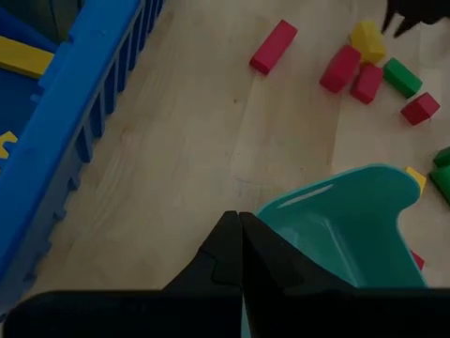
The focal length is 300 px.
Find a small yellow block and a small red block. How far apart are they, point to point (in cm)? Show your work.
Small yellow block: pixel (10, 55), depth ~ 31.4 cm
Small red block: pixel (421, 108), depth ~ 42.6 cm
Offset in the image plane ~ 50.9 cm
Depth offset = 42.6 - 31.4 = 11.2 cm
Straight-line distance = sqrt(offset in the image plane**2 + depth offset**2) = sqrt(50.9**2 + 11.2**2) = 52.1 cm
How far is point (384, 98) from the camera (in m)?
0.454
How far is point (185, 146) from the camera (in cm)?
35.3
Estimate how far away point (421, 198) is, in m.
0.411
